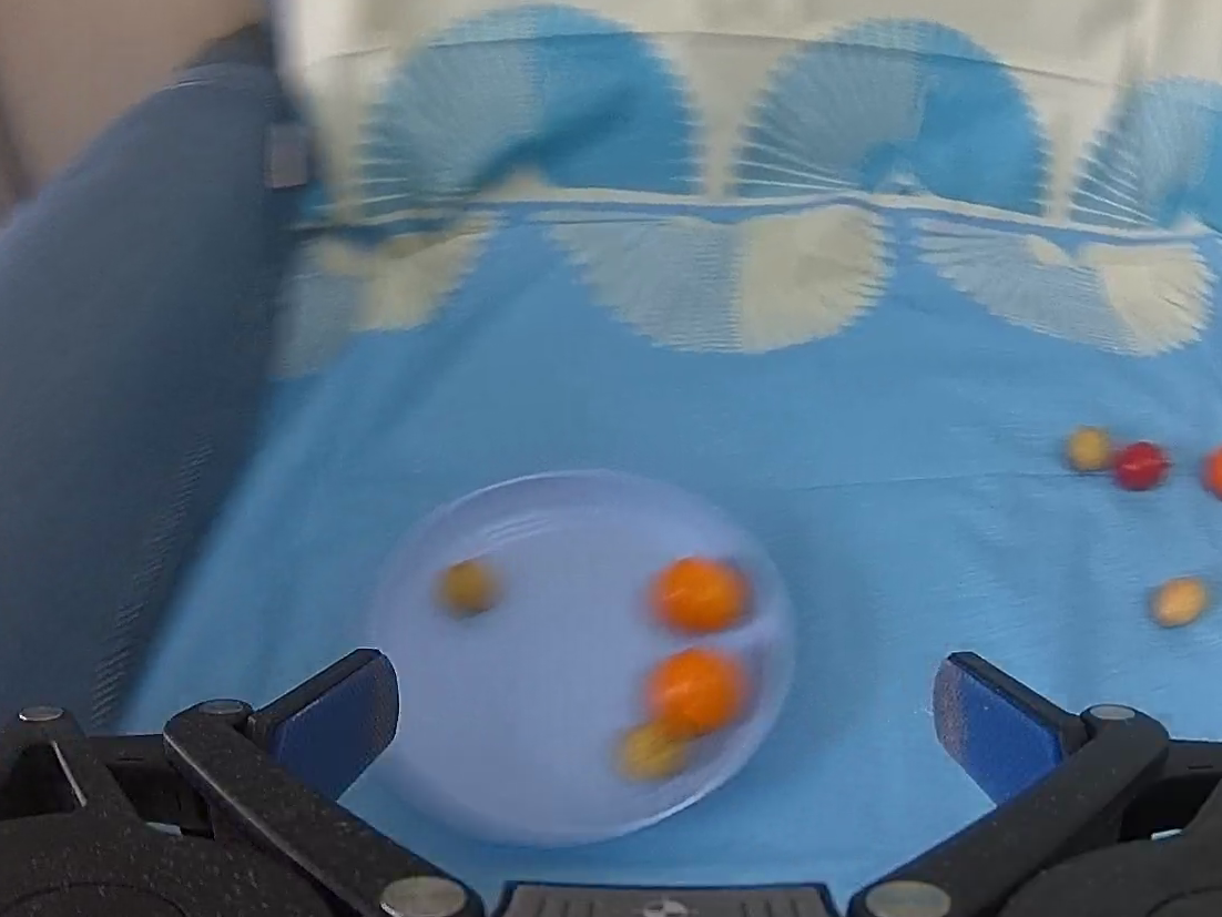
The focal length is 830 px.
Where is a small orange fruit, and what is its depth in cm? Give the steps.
Location: (696, 686)
Opposite edges: (649, 692), (746, 692)
Size in pixels = 746 - 649 = 97 px
True size ≈ 4.1 cm
Distance from the camera = focal length · true size / size in pixels = 830 · 4.1 / 97 = 35.1 cm
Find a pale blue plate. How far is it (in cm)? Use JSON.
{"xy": [518, 701], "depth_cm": 34.7}
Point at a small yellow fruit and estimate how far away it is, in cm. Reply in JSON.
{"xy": [1178, 601], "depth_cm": 36.7}
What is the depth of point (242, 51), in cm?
58.5
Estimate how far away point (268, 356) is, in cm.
50.9
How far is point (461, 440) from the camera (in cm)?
45.5
